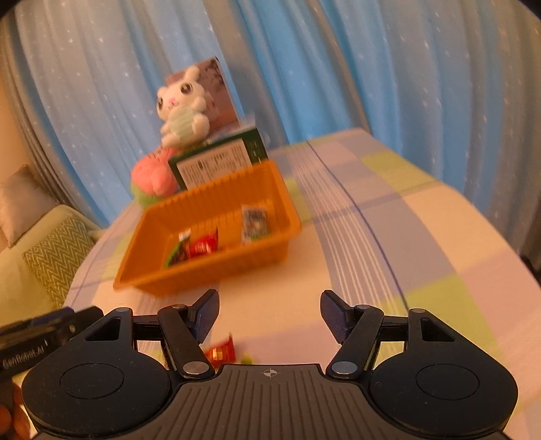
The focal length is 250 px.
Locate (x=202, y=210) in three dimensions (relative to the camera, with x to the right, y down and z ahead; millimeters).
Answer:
(-127, -45, 461)

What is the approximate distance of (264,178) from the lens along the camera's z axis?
441 mm

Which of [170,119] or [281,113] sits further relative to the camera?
[281,113]

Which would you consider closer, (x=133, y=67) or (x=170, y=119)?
(x=170, y=119)

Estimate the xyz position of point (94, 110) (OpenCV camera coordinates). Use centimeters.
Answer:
(-80.4, -56.6, 84.8)

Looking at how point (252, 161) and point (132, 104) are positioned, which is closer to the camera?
point (252, 161)

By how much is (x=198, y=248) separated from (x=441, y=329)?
337 mm

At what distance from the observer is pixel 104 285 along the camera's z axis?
1.401ft

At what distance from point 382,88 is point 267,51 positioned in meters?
0.364

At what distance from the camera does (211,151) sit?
491 millimetres

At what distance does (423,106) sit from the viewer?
593 mm

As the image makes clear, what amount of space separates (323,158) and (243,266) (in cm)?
35.3

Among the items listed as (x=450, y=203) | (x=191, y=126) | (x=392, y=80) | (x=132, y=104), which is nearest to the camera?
(x=450, y=203)

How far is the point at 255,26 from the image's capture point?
54.7 centimetres

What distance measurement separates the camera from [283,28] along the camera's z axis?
1.933 ft

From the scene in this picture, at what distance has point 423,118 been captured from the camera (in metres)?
0.617

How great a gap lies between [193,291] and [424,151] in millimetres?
791

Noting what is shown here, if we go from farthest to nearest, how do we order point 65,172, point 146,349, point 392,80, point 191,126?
point 65,172, point 392,80, point 191,126, point 146,349

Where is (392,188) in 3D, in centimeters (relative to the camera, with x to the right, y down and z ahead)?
(20.5, -7.6, 38.5)

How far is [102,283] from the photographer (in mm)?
435

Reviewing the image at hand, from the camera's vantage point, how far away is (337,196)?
0.419m

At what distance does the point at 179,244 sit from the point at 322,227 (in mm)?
227

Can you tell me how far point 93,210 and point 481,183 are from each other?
196.6 cm
